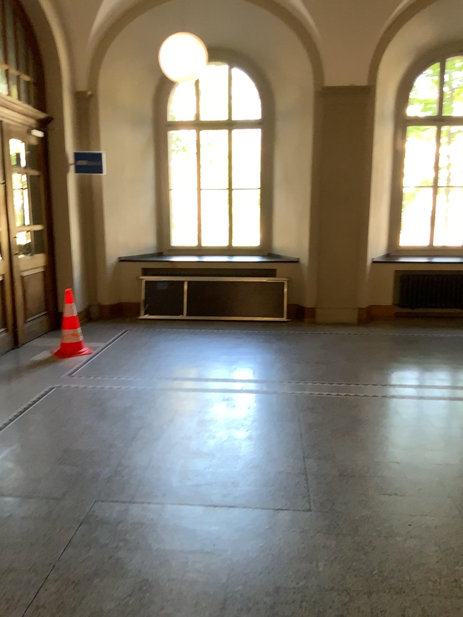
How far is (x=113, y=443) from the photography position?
11.7 feet

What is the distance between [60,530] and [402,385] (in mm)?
3295

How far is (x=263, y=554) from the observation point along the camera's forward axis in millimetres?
2426

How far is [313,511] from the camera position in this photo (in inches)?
109

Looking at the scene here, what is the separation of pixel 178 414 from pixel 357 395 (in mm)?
1587

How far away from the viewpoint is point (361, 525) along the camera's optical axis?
2648mm

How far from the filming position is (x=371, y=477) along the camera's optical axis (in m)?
3.12

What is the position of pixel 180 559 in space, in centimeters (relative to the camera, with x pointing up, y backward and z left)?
(-120, -239, 23)

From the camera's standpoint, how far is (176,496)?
2.91 m

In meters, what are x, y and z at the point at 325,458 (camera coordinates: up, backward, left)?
(-1.03, -3.37, -0.62)

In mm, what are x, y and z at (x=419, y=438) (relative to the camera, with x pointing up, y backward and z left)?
(-977, -3660, -1348)

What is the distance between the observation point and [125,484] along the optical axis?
3.05 meters

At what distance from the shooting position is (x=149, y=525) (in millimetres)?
2645

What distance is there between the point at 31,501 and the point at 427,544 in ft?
6.90

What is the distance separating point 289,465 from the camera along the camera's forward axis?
3277 mm

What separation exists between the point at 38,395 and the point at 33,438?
88 cm
